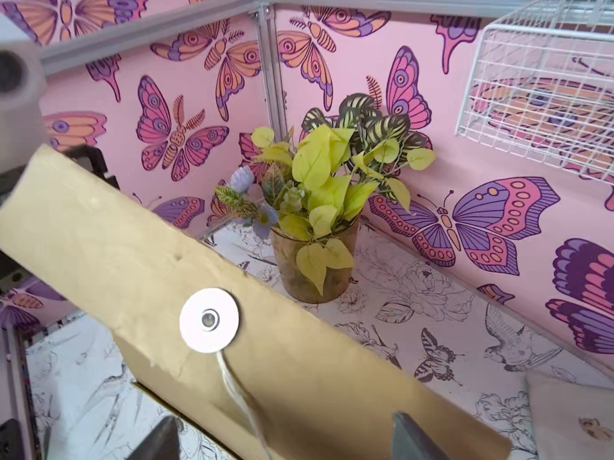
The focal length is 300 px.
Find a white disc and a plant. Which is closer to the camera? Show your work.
White disc: at (209, 310), depth ≈ 12.4 cm
Plant: at (322, 176), depth ≈ 41.4 cm
Comparison: 12.4 < 41.4
Closer: white disc
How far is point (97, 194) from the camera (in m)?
0.140
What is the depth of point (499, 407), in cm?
42.4
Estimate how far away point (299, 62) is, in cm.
63.7
